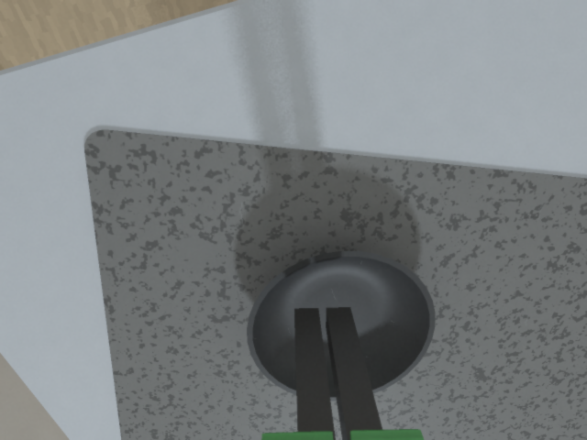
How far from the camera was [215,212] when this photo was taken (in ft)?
0.565

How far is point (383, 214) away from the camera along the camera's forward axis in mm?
177

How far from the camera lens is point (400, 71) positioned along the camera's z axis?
151 mm

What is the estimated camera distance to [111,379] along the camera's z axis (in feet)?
0.703

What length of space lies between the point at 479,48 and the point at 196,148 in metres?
0.133

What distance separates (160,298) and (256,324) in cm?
5.7

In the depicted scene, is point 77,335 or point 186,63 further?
point 77,335

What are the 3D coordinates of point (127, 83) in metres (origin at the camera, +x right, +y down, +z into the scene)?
(-0.072, -0.059, 0.148)

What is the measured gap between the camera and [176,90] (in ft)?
0.493

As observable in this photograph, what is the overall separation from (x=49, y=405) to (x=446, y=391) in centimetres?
26.0

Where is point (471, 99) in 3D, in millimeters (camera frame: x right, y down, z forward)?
(82, -55, 157)

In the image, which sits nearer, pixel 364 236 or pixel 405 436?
pixel 405 436

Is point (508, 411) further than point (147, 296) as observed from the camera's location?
Yes

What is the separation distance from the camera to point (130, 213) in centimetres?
17.0

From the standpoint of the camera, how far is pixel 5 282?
184mm

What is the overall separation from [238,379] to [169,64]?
0.599 ft

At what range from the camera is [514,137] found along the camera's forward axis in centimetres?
16.5
